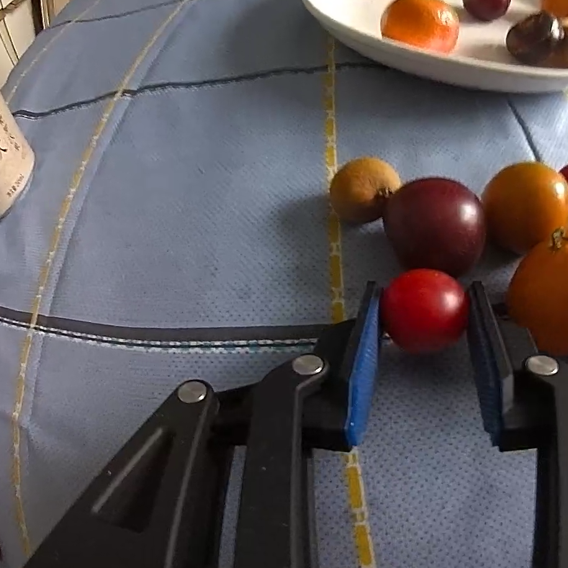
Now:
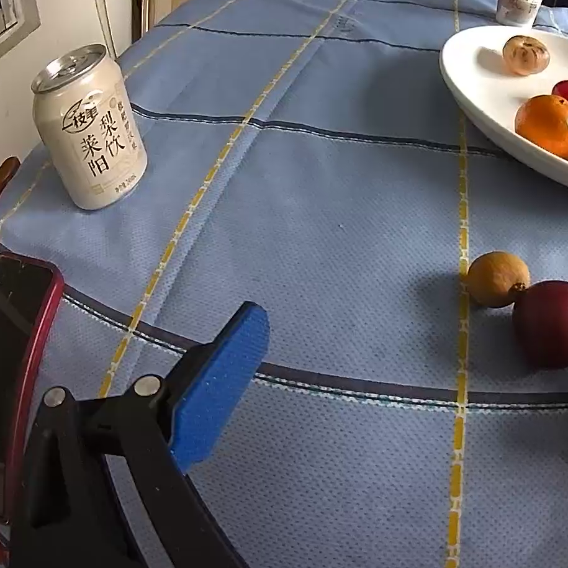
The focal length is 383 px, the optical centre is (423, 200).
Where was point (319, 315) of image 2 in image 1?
[184, 266]
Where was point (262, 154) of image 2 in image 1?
[132, 121]
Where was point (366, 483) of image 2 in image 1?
hidden
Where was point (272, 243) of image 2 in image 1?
[140, 204]
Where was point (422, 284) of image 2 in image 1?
[286, 212]
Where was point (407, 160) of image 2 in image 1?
[270, 90]
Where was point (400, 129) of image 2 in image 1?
[264, 63]
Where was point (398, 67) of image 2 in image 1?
[267, 6]
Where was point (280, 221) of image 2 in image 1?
[147, 180]
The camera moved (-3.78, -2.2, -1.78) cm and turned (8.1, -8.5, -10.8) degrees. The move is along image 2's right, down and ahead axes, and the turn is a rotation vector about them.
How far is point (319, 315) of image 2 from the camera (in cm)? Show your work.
Same point in image 1: (184, 266)
Lens distortion: too large to triangulate
Depth by eye ≈ 16.5 cm
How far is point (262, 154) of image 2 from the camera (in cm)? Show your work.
Same point in image 1: (132, 121)
Lens distortion: too large to triangulate
Depth by eye ≈ 23.4 cm
